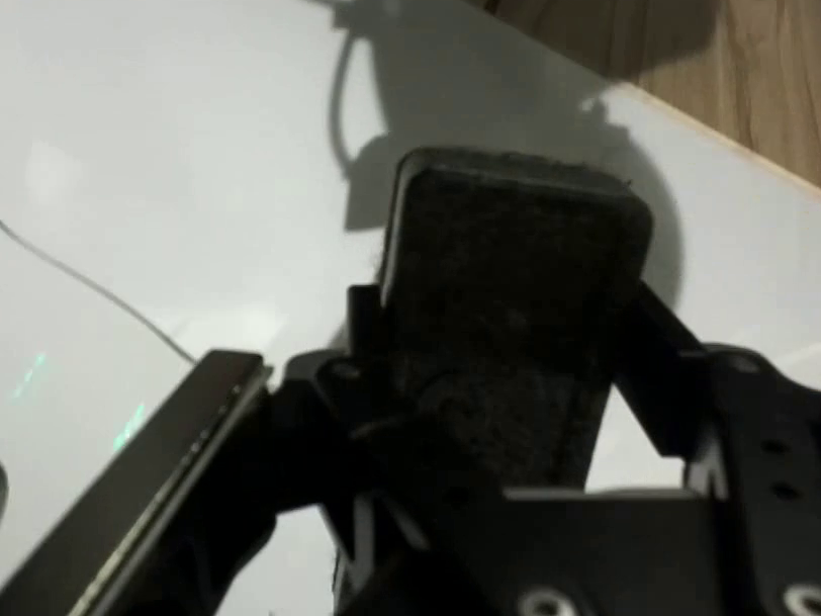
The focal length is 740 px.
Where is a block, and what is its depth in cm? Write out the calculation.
Position in the image: (519, 253)
Endpoints: (379, 282), (608, 341)
Size in the image = √((608 − 379)² + (341 − 282)²) = 236 px
Real size ≈ 4.8 cm
Depth = focal length × real size ÷ size in the image = 740 × 4.8 ÷ 236 = 15.1 cm
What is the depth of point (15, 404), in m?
0.293
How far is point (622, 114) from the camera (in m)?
0.574
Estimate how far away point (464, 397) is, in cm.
15.3
